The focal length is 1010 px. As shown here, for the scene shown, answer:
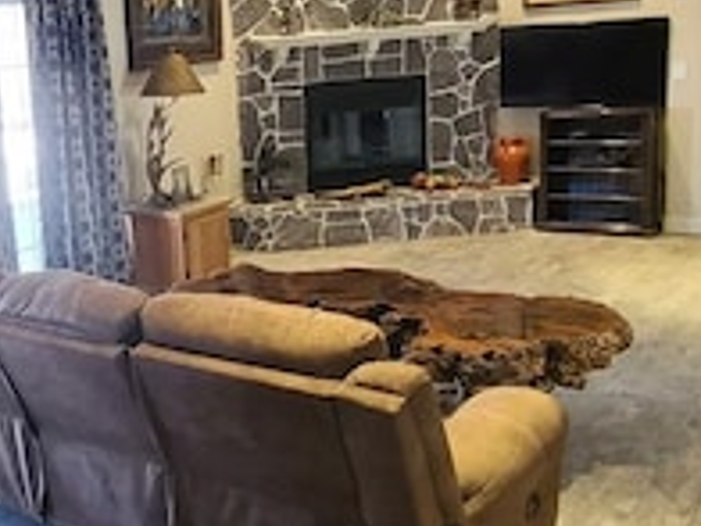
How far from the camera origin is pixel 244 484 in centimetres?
267

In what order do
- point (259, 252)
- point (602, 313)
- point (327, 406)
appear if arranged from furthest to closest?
point (259, 252), point (602, 313), point (327, 406)

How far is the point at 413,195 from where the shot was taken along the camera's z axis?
7.87m

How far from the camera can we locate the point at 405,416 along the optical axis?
89.2 inches

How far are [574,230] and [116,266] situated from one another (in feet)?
11.0

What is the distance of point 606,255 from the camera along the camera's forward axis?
7253 millimetres

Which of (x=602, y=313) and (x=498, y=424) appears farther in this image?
(x=602, y=313)

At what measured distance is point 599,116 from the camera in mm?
7775

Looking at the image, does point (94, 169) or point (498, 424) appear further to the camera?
point (94, 169)

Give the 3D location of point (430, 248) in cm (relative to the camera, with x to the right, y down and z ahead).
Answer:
(49, -11, 751)

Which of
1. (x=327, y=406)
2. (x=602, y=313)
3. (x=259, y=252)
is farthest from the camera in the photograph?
(x=259, y=252)

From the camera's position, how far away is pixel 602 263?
23.2 feet

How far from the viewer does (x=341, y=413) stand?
230cm

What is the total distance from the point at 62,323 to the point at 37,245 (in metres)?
3.43

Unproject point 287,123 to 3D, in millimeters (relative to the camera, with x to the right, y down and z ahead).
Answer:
(-515, -1095, 8039)

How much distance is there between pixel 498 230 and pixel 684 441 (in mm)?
3746

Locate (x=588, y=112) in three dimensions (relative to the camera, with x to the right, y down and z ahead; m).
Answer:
(1.56, -1.07, 7.76)

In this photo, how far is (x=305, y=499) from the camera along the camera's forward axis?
8.43 ft

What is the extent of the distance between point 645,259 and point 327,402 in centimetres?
518

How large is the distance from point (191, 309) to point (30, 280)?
0.58 metres

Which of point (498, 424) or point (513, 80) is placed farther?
point (513, 80)

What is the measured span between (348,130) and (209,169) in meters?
1.22

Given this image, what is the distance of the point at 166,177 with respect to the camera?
7059 mm
